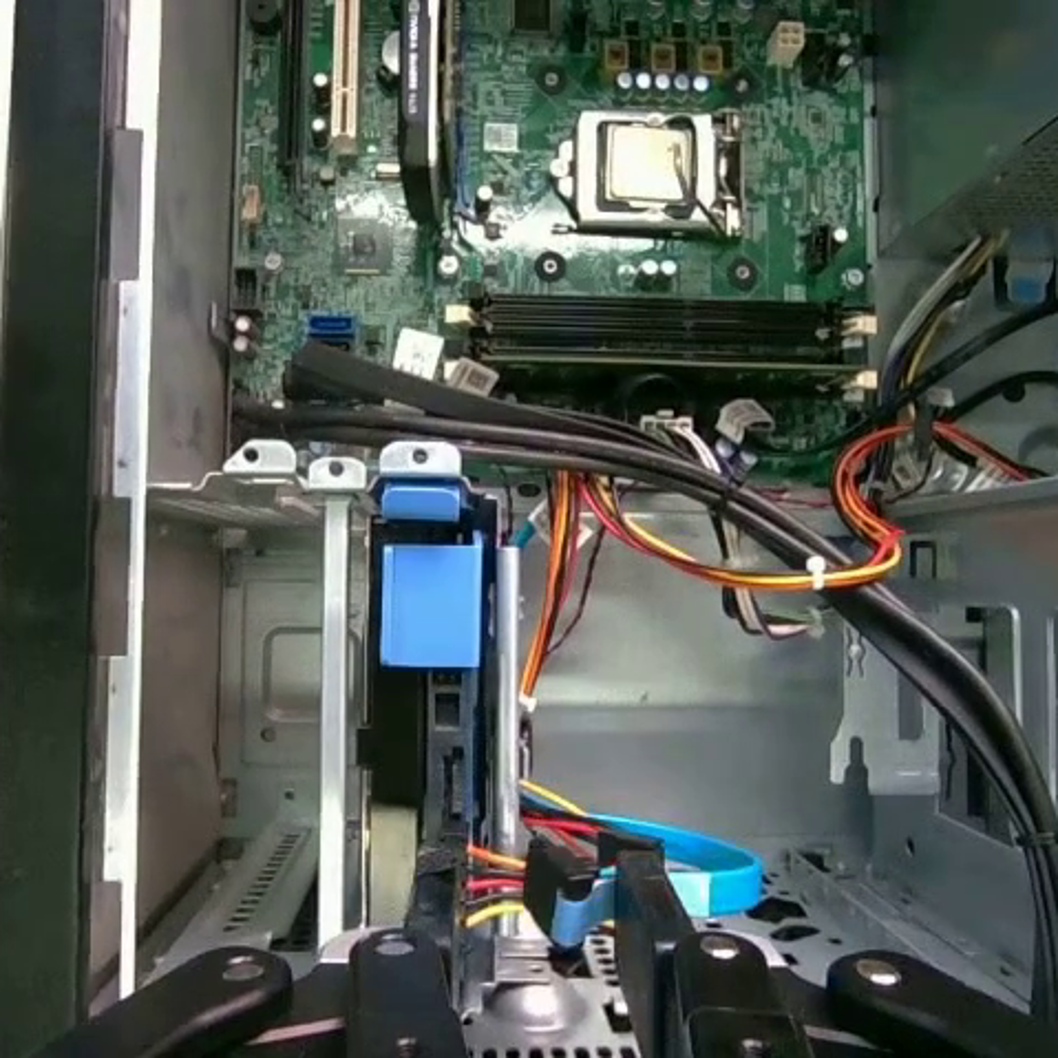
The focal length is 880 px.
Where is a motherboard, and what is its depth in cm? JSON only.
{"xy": [599, 199], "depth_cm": 33.1}
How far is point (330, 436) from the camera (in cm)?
26.7
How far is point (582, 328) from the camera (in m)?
0.33
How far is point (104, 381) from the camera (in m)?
0.17
